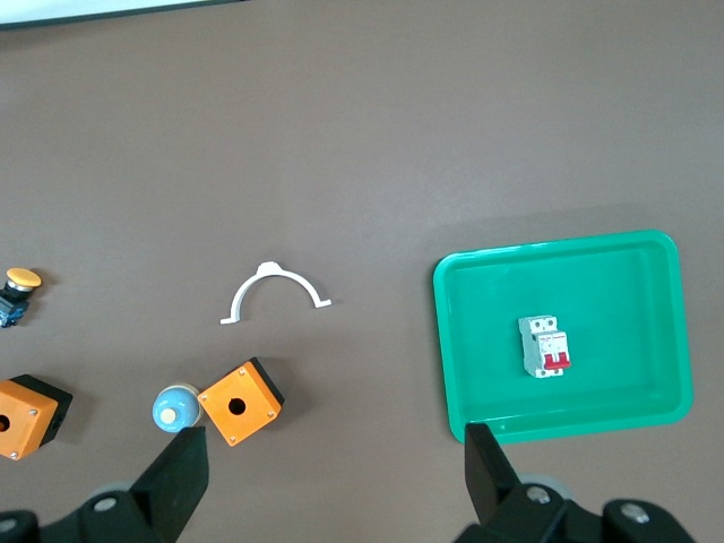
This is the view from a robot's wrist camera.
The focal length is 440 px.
Tell me if the spot at pixel x=295, y=432 is beyond 30 centimeters from the camera. Return a boolean.

True

Tell me the distance between the camera and the spot at pixel x=580, y=322.

60.9 centimeters.

Looking at this photo, what's the depth of the spot at pixel x=493, y=459?

12.3 centimeters.

From where this photo was taken, how far away is the spot at pixel x=153, y=299?

61.0 centimeters.

distance camera the spot at pixel x=9, y=164

60.3 centimeters.

Determine whether the spot at pixel x=147, y=397 is located at a distance greater than 80 centimeters from the camera. Return a boolean.

False

From the camera, how far is the spot at pixel x=399, y=244?

60.8 centimeters.

